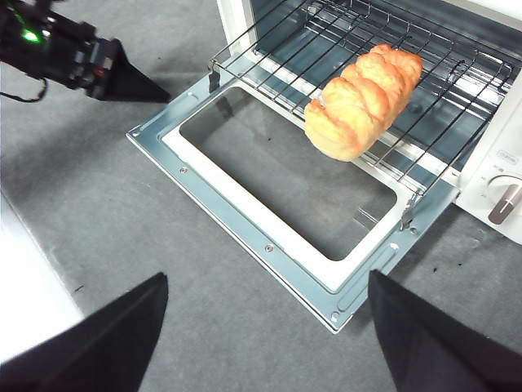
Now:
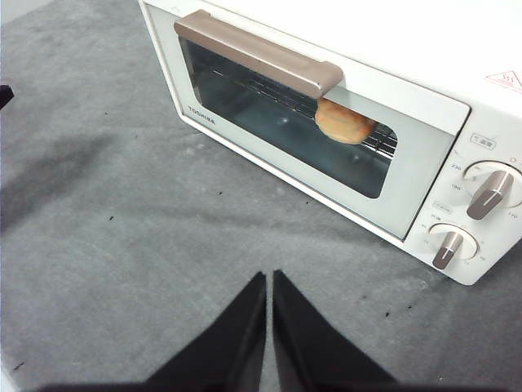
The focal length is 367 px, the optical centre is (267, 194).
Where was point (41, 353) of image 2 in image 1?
[99, 278]
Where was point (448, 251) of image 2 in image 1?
[507, 203]
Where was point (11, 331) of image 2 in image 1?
[72, 257]
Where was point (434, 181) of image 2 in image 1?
[504, 127]
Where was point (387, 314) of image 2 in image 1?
[435, 270]
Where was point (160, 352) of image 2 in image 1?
[206, 286]
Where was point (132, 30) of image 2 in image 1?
out of view
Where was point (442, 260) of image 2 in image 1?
[499, 214]
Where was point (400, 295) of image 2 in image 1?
[449, 252]
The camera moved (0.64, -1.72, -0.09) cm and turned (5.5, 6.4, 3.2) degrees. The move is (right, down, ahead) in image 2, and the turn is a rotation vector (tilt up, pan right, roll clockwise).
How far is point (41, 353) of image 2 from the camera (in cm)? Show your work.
Same point in image 1: (99, 278)
Lens distortion: small
Corrected for the turn = (99, 278) rotated by (-5.5, -6.4, -3.2) degrees = (47, 334)
Parallax in y = 334 - 353 = -19 px
Pixels from centre = 334 - 194 = 140 px
Depth = (focal length · move down - pixels from centre · move ahead) / parallax = (367 · (-1.72) - 140 · (-0.09)) / (-19) = (-631.24 - (-12.6)) / (-19) = -618.64 / (-19) = 32.6 cm
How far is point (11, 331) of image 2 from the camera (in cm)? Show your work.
Same point in image 1: (72, 257)
Lens distortion: small
Corrected for the turn = (72, 257) rotated by (-5.5, -6.4, -3.2) degrees = (16, 313)
Parallax in y = 313 - 331 = -18 px
Pixels from centre = 313 - 194 = 119 px
Depth = (focal length · move down - pixels from centre · move ahead) / parallax = (367 · (-1.72) - 119 · (-0.09)) / (-18) = (-631.24 - (-10.71)) / (-18) = -620.53 / (-18) = 34.5 cm
